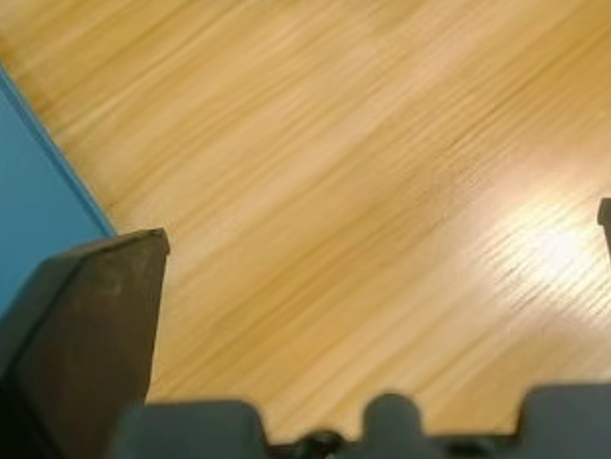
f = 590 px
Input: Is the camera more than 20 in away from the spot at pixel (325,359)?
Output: No.
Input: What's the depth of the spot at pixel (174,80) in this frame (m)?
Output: 0.313 m, roughly.
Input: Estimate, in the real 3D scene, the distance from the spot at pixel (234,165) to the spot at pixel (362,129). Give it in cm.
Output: About 6.7 cm, straight-line.
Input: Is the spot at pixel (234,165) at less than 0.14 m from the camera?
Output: No.
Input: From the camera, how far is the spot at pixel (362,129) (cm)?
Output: 30.4 cm, roughly.
